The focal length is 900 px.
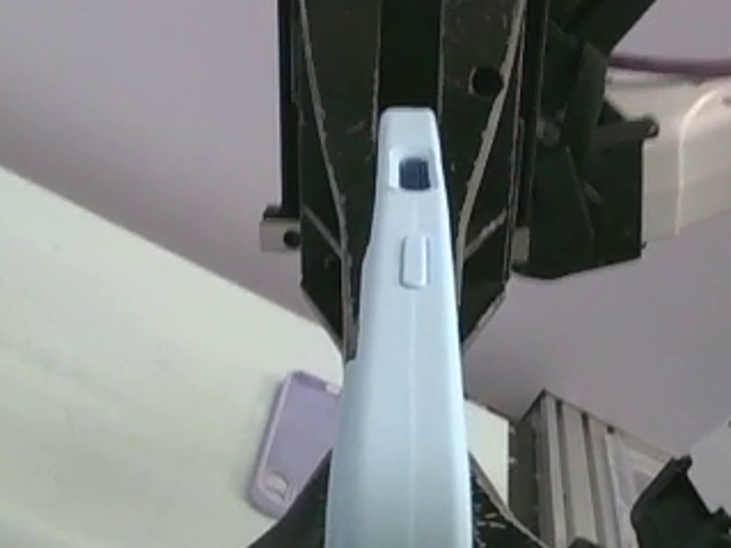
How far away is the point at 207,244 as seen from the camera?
0.84m

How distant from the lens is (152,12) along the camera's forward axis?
77.2 cm

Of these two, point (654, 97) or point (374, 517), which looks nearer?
point (374, 517)

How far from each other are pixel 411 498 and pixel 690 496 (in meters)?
0.49

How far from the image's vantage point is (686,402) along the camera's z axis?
2.799 feet

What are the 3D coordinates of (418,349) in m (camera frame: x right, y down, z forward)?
(0.006, 0.009, 0.102)

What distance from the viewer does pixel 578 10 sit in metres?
0.32

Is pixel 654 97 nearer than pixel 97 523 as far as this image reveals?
Yes

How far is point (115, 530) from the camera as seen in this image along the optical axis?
1.595 feet

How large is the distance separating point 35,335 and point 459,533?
0.56m

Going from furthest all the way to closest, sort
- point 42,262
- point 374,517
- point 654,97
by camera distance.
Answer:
point 42,262
point 654,97
point 374,517

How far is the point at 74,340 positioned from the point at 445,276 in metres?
0.54

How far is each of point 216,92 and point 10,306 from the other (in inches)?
10.83

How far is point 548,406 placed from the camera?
2.760 feet

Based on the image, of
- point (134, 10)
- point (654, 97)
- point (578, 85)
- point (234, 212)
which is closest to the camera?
point (578, 85)

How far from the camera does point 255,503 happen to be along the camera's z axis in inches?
21.69

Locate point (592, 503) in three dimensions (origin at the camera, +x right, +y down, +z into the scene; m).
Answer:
(0.190, 0.192, 0.728)

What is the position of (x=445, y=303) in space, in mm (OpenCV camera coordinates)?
(10, 4, 111)

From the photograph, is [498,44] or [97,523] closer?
[498,44]

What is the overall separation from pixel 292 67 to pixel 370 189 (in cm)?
4.7

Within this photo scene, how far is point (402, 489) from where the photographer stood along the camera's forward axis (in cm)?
8.6

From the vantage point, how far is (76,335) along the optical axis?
0.62m

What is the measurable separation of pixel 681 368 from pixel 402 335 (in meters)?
0.80
